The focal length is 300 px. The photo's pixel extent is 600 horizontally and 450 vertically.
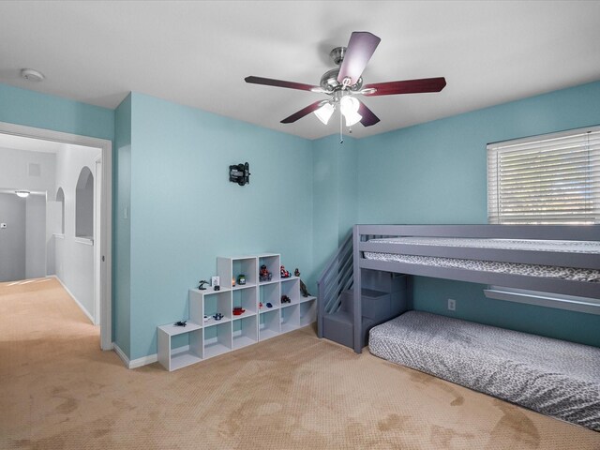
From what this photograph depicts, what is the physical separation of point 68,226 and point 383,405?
19.4ft

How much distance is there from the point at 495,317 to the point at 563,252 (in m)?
1.41

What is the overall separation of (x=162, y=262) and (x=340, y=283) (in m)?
2.04

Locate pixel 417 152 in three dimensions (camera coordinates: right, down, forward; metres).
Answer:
(1.38, -0.85, 3.58)

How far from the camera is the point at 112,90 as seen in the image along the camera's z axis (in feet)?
8.63

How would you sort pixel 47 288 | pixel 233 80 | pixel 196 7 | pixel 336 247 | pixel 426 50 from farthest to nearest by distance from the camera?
1. pixel 47 288
2. pixel 336 247
3. pixel 233 80
4. pixel 426 50
5. pixel 196 7

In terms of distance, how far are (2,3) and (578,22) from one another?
3182mm

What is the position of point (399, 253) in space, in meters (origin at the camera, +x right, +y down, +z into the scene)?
(0.86, 0.25, 2.62)

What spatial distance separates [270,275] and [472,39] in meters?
2.86

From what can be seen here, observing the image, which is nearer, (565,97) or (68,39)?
(68,39)

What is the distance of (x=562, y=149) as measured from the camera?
2.67 meters

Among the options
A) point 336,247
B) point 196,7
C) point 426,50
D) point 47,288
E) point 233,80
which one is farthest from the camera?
point 47,288

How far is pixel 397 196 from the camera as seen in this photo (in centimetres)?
377

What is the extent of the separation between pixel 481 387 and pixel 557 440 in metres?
0.52

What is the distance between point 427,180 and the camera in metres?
3.51

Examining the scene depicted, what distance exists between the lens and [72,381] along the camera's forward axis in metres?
2.45

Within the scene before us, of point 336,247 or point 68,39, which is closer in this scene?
point 68,39

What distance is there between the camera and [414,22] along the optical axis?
1753 mm

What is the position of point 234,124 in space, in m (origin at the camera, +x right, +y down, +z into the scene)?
(-0.73, -1.13, 3.41)

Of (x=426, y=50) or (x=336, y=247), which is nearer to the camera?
(x=426, y=50)

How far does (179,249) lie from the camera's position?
2.99m

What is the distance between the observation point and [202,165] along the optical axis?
10.3 ft

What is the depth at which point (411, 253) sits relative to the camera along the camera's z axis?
99.3 inches
